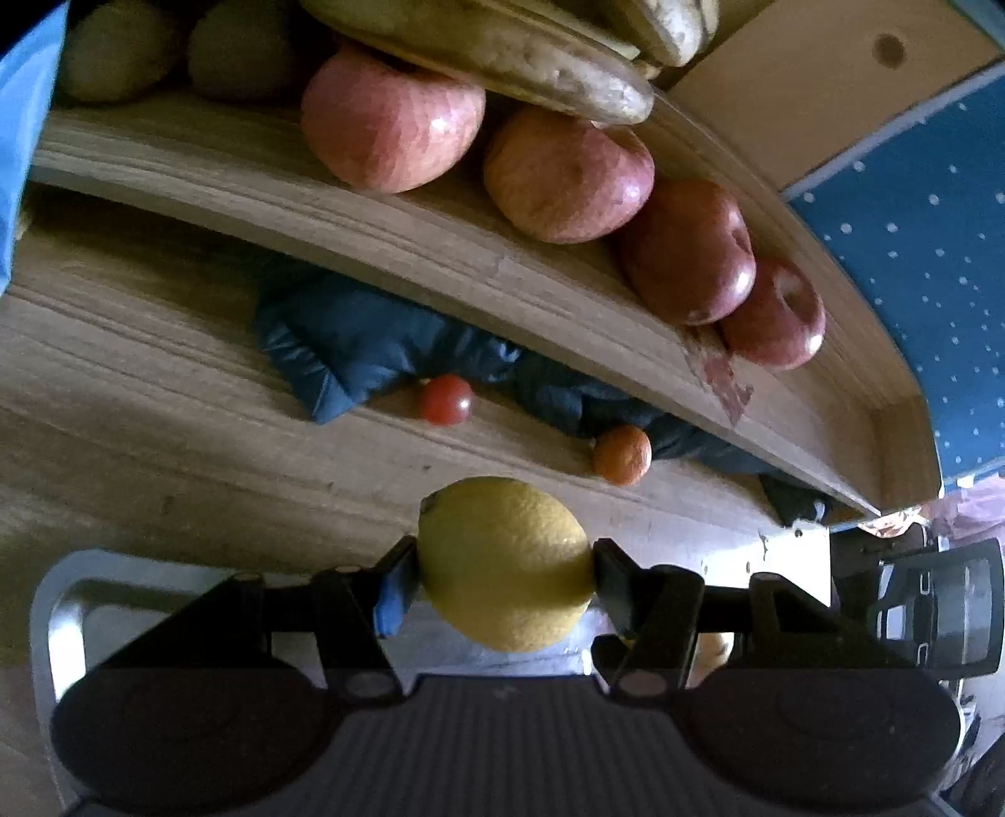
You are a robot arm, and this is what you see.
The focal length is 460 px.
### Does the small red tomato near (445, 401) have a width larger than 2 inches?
no

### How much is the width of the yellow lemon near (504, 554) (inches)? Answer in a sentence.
Side to side, the width of the yellow lemon near (504, 554) is about 1.9 inches.

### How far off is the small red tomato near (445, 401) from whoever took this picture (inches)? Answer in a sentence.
In camera coordinates, the small red tomato near (445, 401) has a depth of 8.2 inches.

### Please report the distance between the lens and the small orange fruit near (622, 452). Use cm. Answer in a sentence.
Along the camera's viewing axis, the small orange fruit near (622, 452) is 24.4 centimeters out.

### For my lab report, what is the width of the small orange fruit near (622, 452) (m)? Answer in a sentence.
The real width of the small orange fruit near (622, 452) is roughly 0.033 meters.

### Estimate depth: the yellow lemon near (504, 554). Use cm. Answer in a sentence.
The range from the camera to the yellow lemon near (504, 554) is 11.8 centimeters.

